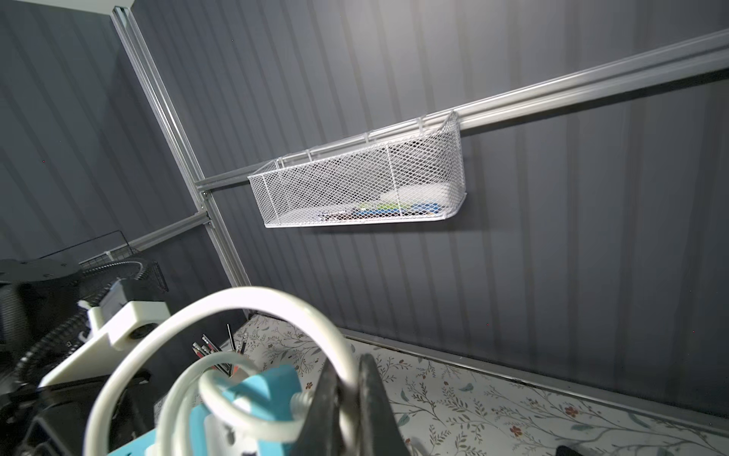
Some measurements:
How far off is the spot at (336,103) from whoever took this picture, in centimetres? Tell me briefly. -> That's 48.8cm.
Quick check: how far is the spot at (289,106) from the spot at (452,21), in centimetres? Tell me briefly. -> My estimate is 33.8cm.
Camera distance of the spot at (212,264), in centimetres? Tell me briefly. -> Somewhere near 88.5cm.
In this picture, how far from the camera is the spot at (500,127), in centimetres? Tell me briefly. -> 36.9cm or so.
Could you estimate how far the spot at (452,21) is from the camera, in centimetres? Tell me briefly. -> Roughly 35.1cm from the viewpoint.
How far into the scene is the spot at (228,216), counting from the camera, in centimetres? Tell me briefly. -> Close to 86.7cm.
